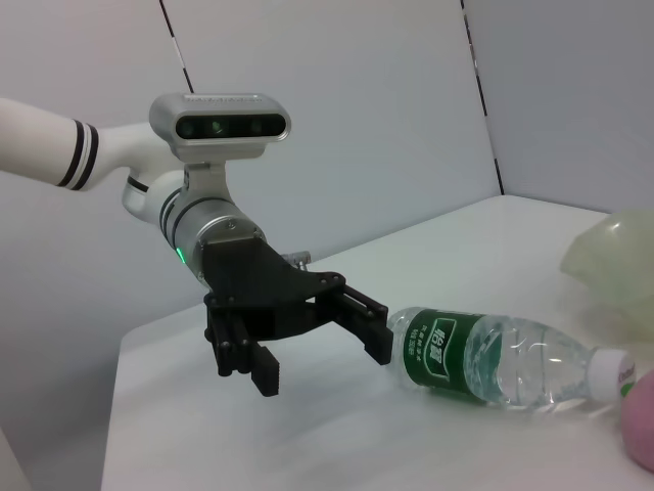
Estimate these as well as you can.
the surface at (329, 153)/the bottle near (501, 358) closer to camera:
the bottle near (501, 358)
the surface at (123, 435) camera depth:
22 inches
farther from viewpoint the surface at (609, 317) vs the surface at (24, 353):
the surface at (24, 353)
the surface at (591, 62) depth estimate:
27 inches
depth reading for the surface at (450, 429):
17 inches
